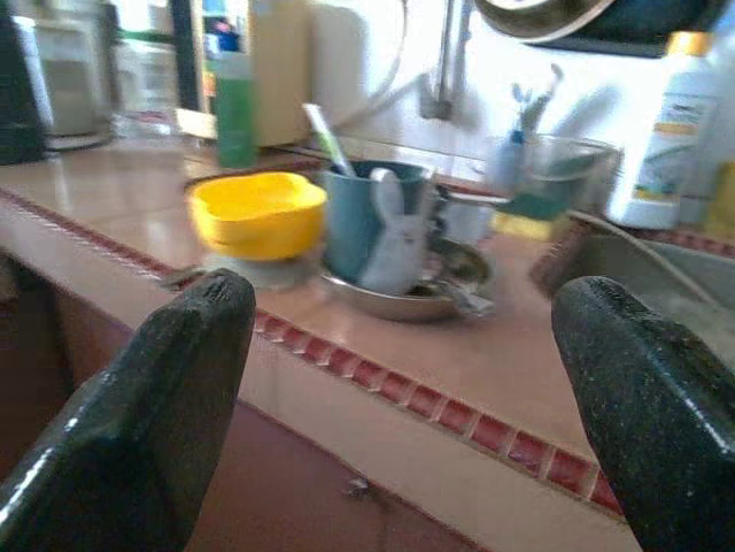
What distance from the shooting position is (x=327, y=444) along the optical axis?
1.010 ft

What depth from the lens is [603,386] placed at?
0.258ft

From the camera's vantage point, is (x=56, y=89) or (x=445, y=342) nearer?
(x=445, y=342)

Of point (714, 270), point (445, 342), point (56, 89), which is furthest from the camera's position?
point (56, 89)

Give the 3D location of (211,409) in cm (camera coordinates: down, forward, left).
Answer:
(2.3, 7.6, 2.5)

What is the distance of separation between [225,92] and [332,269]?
476 mm

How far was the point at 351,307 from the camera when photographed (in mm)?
344

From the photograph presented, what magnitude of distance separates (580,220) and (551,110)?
0.193m

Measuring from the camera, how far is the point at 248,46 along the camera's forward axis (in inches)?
29.09

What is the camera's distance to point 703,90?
518 mm

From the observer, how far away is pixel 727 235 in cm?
58.4

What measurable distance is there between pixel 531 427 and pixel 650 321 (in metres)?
0.185

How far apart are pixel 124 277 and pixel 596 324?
409 mm

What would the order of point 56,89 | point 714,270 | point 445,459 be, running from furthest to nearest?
point 56,89
point 714,270
point 445,459

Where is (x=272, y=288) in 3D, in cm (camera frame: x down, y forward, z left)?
(1.5, 36.2, 7.3)

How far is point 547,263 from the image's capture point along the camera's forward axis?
455 mm

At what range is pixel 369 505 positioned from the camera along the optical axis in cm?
39.1

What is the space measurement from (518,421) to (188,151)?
763mm

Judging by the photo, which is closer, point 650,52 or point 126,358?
point 126,358

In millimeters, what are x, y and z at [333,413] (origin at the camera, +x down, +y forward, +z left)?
(92, 294, 21)

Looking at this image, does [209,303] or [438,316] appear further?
[438,316]

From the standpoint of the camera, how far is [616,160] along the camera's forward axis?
59.4cm

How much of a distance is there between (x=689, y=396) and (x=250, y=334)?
78 millimetres
